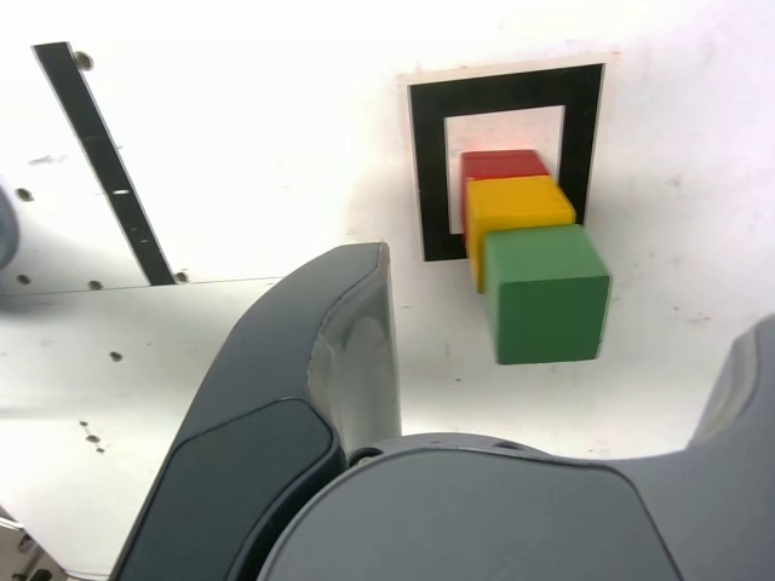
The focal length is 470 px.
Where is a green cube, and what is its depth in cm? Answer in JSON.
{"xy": [547, 281], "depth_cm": 16.5}
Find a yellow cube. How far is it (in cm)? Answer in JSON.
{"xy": [512, 202], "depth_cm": 20.3}
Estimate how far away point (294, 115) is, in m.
0.254
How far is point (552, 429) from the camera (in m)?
0.386
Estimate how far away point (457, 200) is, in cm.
27.7
